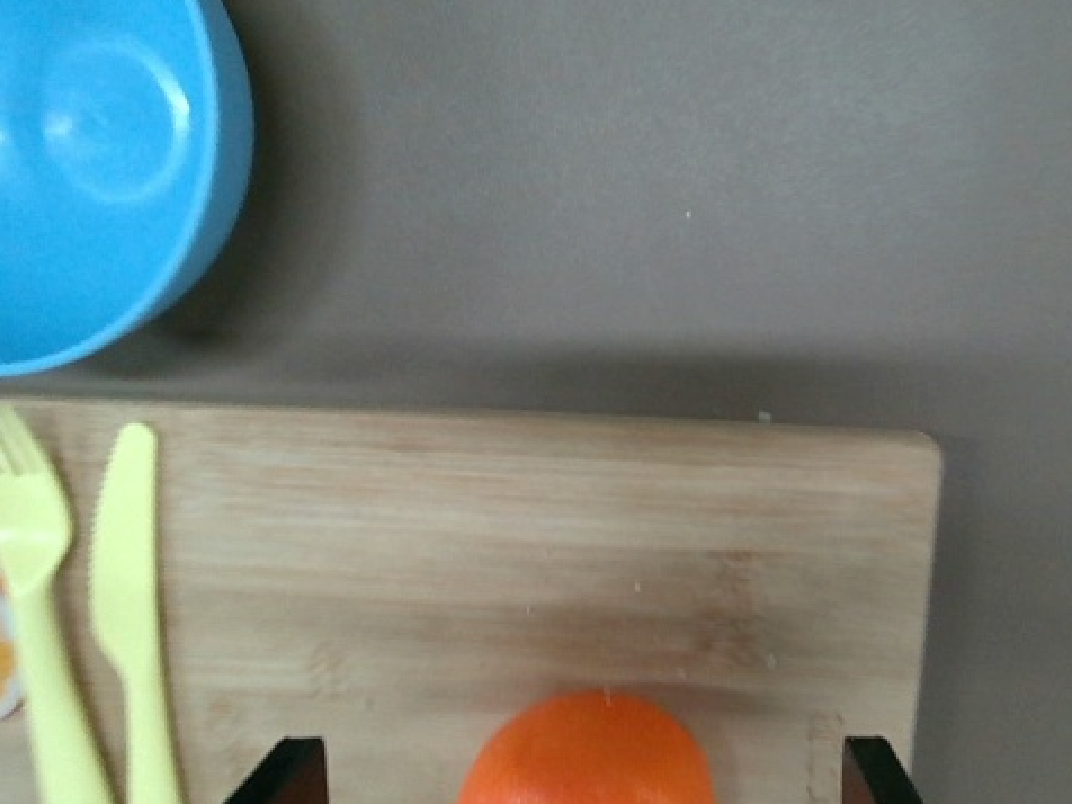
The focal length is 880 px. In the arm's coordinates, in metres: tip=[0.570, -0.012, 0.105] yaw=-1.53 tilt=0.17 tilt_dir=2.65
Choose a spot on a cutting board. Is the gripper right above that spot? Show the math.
Cutting board: at (591, 552)
Going straight down, the gripper lands at: (635, 562)
Error right in the picture: about -0.013 m
Error up in the picture: about 0.003 m
Picture right, in the arm's axes = (cos(yaw), sin(yaw)) = (cos(-1.53), sin(-1.53)) = (0.041, -0.999)
Picture up, in the arm's axes = (-sin(yaw), cos(yaw)) = (0.999, 0.041)
Move = error right * picture right + error up * picture up = -0.013 * (0.041, -0.999) + 0.003 * (0.999, 0.041) = (0.002, 0.013) m
Target = tip + move = (0.570, -0.012) + (0.002, 0.013) = (0.572, 0.001) m
Length of the move = sqrt(0.002^2 + 0.013^2) = 0.013 m
Lined up (within 0.02 m)? 0.013 < 0.02, so yes
